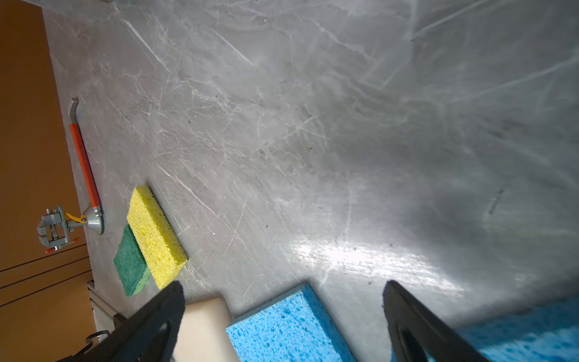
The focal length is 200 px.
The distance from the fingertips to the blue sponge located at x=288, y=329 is 4.0 inches.
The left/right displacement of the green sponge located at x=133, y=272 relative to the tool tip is 9.6 inches left.
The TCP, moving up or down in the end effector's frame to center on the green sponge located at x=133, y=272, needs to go 7.4 inches down.
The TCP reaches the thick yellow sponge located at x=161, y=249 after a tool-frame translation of 6.4 inches left, 4.5 inches down and 5.4 inches forward.
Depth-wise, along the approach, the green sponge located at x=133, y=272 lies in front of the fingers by 6.5 inches.
